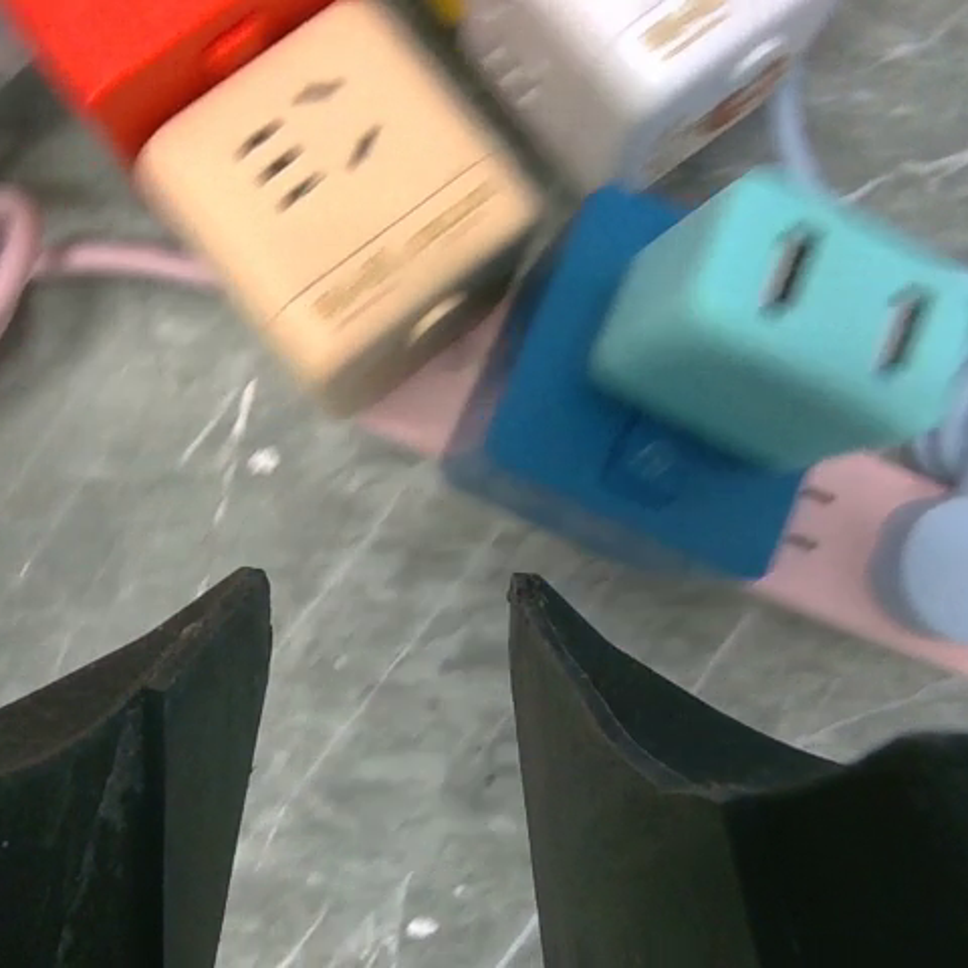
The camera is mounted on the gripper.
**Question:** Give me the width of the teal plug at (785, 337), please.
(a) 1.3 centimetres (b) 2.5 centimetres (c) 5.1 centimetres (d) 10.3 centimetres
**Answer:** c

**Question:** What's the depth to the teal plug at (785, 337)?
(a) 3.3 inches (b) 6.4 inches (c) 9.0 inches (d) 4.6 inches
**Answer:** d

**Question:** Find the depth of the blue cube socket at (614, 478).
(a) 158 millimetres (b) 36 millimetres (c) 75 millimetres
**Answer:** a

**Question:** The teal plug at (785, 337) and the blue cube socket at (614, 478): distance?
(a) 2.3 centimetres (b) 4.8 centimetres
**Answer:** b

